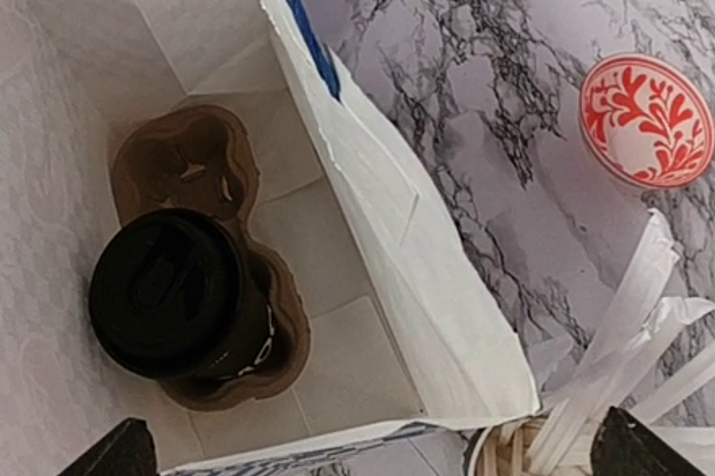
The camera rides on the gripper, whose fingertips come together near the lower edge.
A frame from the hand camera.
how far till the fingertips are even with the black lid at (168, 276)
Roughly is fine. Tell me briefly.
Estimated 15 centimetres.
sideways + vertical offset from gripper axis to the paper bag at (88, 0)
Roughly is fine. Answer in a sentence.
It needs 15 centimetres to the left and 5 centimetres up.
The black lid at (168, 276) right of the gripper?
no
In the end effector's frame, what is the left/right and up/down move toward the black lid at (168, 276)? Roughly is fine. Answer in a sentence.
To center the black lid at (168, 276) on the tool axis, the gripper moves 10 centimetres to the left and 7 centimetres down.
